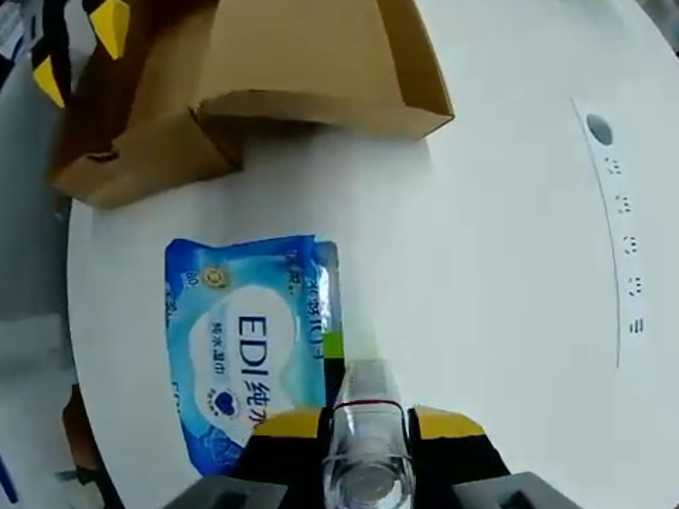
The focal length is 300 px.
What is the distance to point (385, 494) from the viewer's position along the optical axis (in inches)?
2.46

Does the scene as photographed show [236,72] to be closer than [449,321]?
Yes

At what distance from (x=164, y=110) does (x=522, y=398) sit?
12.58 inches

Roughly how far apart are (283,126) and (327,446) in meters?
0.225

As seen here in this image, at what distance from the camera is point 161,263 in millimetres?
220

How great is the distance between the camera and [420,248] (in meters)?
0.205

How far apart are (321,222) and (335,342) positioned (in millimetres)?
85

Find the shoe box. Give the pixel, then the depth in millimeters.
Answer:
[296,28], 177 millimeters

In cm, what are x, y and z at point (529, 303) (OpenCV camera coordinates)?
(14.6, 3.6, 19.3)

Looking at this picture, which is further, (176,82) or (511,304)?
(511,304)

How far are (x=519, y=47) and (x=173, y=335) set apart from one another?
42.8cm

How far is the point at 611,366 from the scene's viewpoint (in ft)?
0.577

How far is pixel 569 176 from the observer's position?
20.4 cm

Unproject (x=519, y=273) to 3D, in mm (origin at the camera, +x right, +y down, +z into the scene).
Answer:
(137, 13, 197)

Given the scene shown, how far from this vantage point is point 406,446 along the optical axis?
0.078 metres

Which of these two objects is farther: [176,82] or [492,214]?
[492,214]

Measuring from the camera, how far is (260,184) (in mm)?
221

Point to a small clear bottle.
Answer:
(369, 453)

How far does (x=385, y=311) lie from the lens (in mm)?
201
